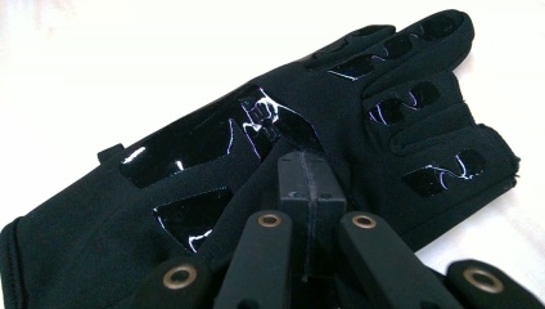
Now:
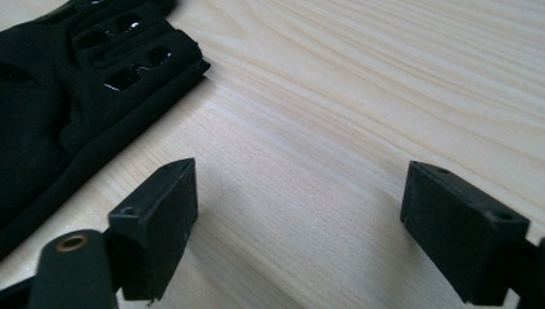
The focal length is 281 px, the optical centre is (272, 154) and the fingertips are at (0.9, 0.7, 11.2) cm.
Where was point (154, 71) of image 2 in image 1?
[461, 184]
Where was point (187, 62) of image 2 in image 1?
[495, 179]
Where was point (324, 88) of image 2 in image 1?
out of view
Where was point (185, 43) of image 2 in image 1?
[503, 154]
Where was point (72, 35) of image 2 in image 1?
[365, 97]
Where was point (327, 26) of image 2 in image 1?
out of view
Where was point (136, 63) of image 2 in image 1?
[441, 164]
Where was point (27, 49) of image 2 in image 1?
[319, 104]
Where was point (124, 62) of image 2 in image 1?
[425, 156]
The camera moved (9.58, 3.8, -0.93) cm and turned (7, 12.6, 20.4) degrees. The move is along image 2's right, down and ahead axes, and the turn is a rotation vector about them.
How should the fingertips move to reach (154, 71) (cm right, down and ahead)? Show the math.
Same point in image 1: (461, 184)
Lens distortion: small
Without the rotation = (461, 184) rotated by (-7, -12.6, -20.4) degrees = (388, 162)
Parallax in x = 388 - 154 = 234 px
Pixels from centre = 388 - 272 = 116 px
Depth = (focal length * move right - pixels from centre * move ahead) / parallax = (281 * 9.58 - 116 * (-0.93)) / 234 = (2691.98 - (-107.88)) / 234 = 2799.86 / 234 = 12.0 cm
Right of the camera = (x - centre x) * depth / focal length = (154 - 272) * 12.0 / 281 = -5.0 cm
Down from the camera = (y - centre y) * depth / focal length = (71 - 154) * 12.0 / 281 = -3.5 cm
From the fingertips = (right, down, depth) - fingertips = (-5.0, -3.5, 12.0) - (0.9, 0.7, 11.2) = (-5.9, -4.2, 0.8) cm
Between the fingers? no
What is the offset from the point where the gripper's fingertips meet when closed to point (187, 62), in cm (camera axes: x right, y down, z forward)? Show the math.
Same point in image 1: (495, 179)
Lens distortion: small
Without the rotation = (495, 179) rotated by (-7, -12.6, -20.4) degrees = (410, 148)
Parallax in x = 410 - 187 = 223 px
Pixels from centre = 410 - 272 = 138 px
Depth = (focal length * move right - pixels from centre * move ahead) / parallax = (281 * 9.58 - 138 * (-0.93)) / 223 = (2691.98 - (-128.34)) / 223 = 2820.32 / 223 = 12.6 cm
Right of the camera = (x - centre x) * depth / focal length = (187 - 272) * 12.6 / 281 = -3.8 cm
Down from the camera = (y - centre y) * depth / focal length = (62 - 154) * 12.6 / 281 = -4.1 cm
From the fingertips = (right, down, depth) - fingertips = (-3.8, -4.1, 12.6) - (0.9, 0.7, 11.2) = (-4.7, -4.8, 1.4) cm
Between the fingers? no
